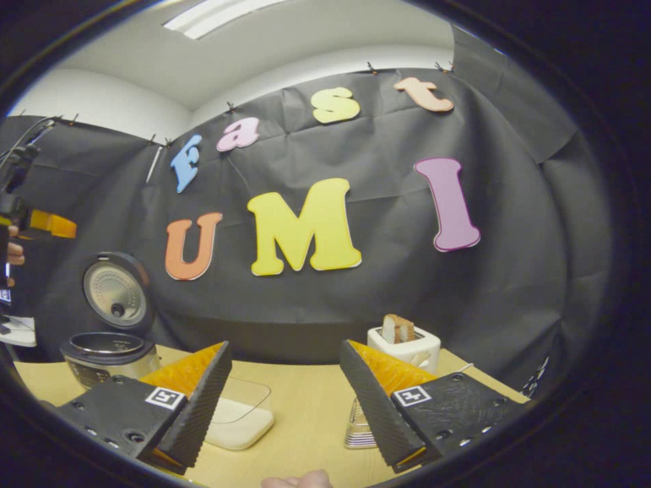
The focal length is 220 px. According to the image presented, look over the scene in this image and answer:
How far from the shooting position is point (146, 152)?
0.986 meters

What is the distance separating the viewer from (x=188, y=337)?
0.709 meters

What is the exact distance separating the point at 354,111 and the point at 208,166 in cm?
70.3

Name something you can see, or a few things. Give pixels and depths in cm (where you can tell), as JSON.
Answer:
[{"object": "wooden table", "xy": [305, 407], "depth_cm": 36.4}, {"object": "white toaster", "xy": [405, 348], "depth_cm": 36.7}, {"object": "wire chopstick holder", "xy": [357, 427]}, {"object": "cooker", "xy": [108, 349]}]

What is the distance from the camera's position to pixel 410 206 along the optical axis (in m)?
0.608

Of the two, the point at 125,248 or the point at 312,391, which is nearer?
the point at 312,391

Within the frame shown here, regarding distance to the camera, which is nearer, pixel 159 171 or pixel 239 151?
pixel 239 151

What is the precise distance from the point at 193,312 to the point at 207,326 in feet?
0.300

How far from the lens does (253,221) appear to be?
74.1 cm

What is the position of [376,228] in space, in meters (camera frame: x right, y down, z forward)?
(0.145, -0.053, 0.626)

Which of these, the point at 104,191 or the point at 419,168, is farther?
the point at 104,191

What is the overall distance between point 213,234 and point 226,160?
1.292ft

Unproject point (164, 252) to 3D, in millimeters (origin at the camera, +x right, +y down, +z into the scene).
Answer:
(-729, 27, 830)

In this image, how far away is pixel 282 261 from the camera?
0.677 m

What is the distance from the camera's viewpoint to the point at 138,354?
0.266 m

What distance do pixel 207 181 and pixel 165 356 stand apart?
885 mm

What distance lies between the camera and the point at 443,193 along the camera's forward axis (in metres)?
0.576

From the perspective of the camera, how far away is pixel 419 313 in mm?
569
